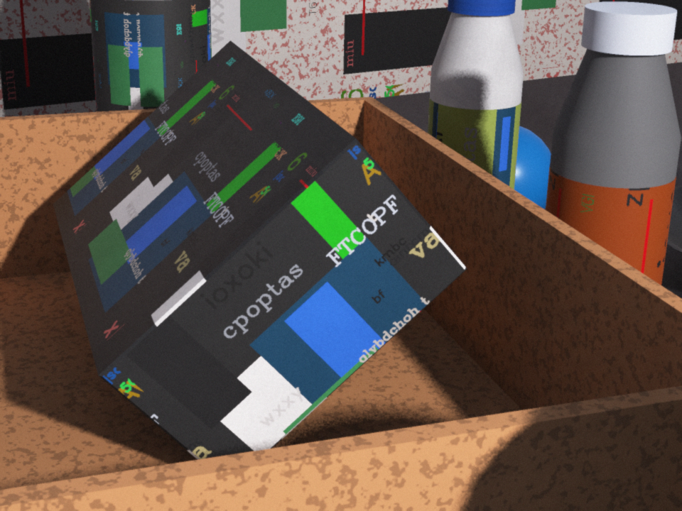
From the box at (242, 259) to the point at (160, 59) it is 0.251 m.
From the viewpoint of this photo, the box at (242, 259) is 0.311 m away.
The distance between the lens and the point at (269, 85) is 0.384 m.
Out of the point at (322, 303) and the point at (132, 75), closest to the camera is the point at (322, 303).
